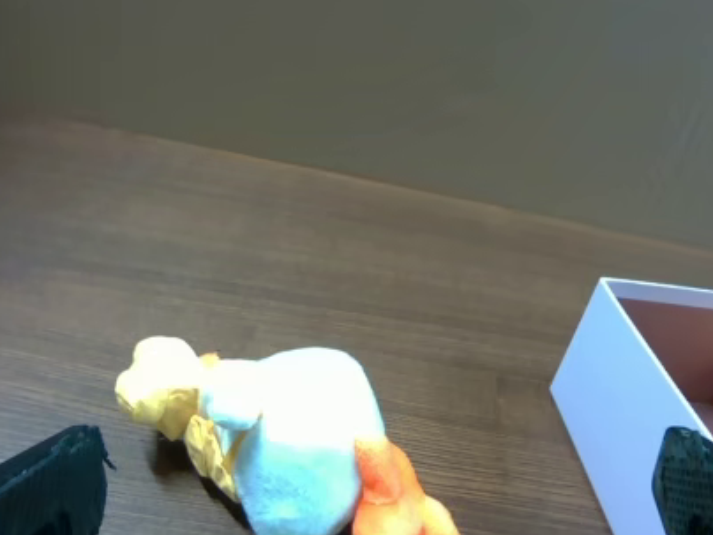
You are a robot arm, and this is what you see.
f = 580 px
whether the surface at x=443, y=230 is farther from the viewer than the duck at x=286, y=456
Yes
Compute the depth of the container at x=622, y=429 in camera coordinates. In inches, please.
11.5in
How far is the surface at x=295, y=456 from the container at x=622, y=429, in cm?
17.2cm
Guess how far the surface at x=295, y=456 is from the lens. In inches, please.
9.4in
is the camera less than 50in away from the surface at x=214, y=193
Yes
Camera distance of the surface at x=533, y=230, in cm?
58.9cm
